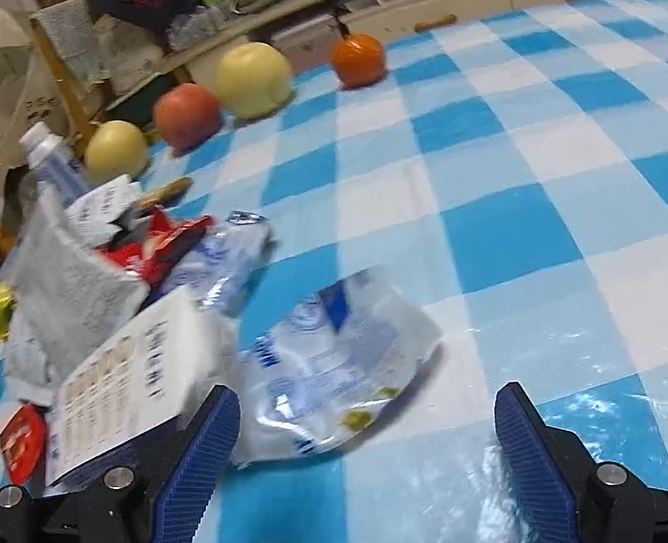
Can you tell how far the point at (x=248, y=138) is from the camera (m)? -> about 0.385 m
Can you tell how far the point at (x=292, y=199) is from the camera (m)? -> about 0.276 m
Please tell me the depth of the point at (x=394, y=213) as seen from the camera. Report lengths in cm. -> about 22.6 cm
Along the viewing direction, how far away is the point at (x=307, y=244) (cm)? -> about 23.8 cm
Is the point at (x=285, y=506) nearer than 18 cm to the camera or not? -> yes
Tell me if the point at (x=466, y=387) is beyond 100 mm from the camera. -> yes
